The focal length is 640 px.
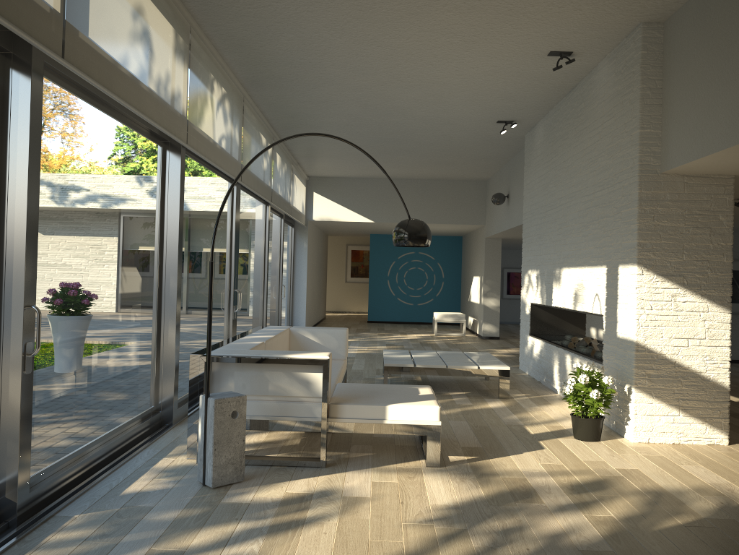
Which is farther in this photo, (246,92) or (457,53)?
(246,92)

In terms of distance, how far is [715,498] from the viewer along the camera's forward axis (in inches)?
136

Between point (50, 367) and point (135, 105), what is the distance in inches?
62.5

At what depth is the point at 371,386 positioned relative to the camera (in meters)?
4.50

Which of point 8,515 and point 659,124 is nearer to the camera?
point 8,515

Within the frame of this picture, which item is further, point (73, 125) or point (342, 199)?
point (342, 199)

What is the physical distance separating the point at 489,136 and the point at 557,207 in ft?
7.01

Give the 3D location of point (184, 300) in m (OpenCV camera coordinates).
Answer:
(-1.46, 0.24, 5.06)

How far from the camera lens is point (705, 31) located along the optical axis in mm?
4045

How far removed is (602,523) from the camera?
120 inches

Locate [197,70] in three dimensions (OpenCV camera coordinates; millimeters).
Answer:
(-1347, -1554, 5008)

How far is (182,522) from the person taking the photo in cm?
293

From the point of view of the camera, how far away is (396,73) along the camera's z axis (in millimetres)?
5987

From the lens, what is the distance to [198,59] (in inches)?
198

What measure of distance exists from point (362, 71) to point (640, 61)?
2443 mm

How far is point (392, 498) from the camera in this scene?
10.9ft

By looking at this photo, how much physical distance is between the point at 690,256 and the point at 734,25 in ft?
5.31

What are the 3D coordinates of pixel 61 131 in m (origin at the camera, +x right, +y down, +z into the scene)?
(-1.56, -0.70, 3.24)

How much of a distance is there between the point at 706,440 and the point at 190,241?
4186 mm

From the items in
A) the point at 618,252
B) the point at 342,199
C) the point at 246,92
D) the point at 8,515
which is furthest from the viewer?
the point at 342,199

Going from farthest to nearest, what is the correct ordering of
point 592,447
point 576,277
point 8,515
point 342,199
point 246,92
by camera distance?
point 342,199 → point 246,92 → point 576,277 → point 592,447 → point 8,515

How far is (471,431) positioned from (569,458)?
843 millimetres

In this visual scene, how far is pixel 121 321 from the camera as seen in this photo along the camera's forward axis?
406 cm
